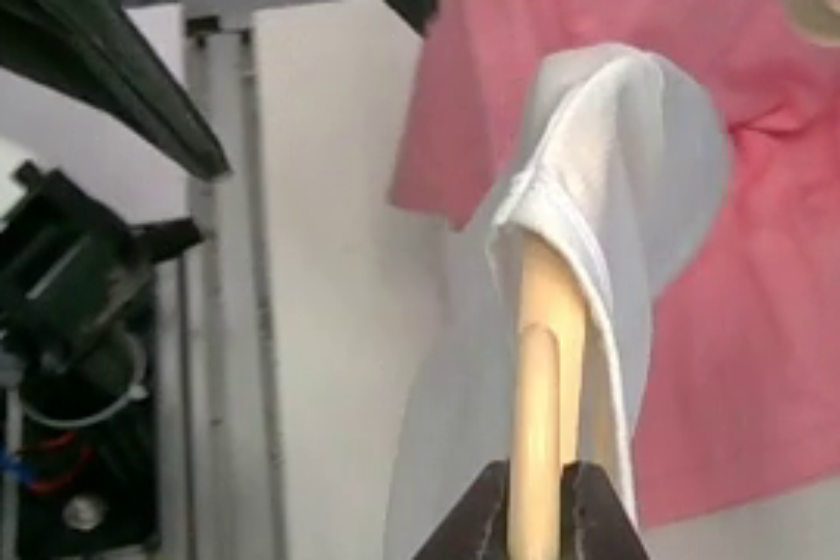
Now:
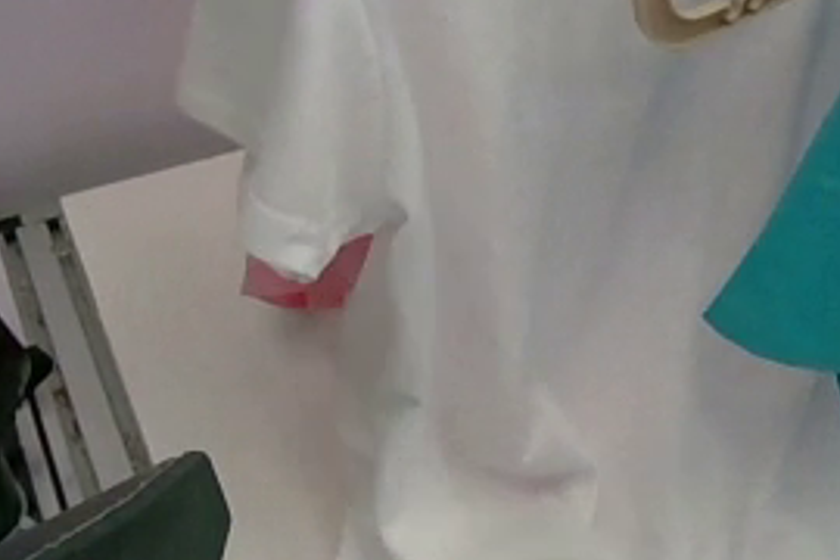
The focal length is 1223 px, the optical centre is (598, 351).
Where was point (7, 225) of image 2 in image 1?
[203, 26]
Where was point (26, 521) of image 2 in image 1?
[137, 389]
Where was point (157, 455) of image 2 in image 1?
[284, 336]
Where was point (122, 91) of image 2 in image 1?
out of view
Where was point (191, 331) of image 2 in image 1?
[349, 197]
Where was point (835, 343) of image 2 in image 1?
out of view
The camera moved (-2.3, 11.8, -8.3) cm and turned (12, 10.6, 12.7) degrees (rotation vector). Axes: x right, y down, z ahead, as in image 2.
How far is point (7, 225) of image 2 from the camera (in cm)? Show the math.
Same point in image 1: (203, 26)
Lens distortion: small
With the camera's turn undone = (203, 26) rotated by (-12, -10.6, -12.7) degrees = (-89, 397)
Parallax in y = 397 - 225 = 172 px
Pixels from centre = 397 - 351 = 46 px
Depth = (focal length * move down - pixels from centre * move ahead) / parallax = (1223 * 11.8 - 46 * (-8.3)) / 172 = (14431.4 - (-381.8)) / 172 = 14813.2 / 172 = 86.1 cm
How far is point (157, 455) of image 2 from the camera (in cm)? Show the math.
Same point in image 1: (284, 336)
Lens distortion: small
With the camera's turn undone = (284, 336) rotated by (-12, -10.6, -12.7) degrees = (51, 706)
Parallax in y = 706 - 455 = 251 px
Pixels from centre = 706 - 351 = 355 px
Depth = (focal length * move down - pixels from centre * move ahead) / parallax = (1223 * 11.8 - 355 * (-8.3)) / 251 = (14431.4 - (-2946.5)) / 251 = 17377.9 / 251 = 69.2 cm
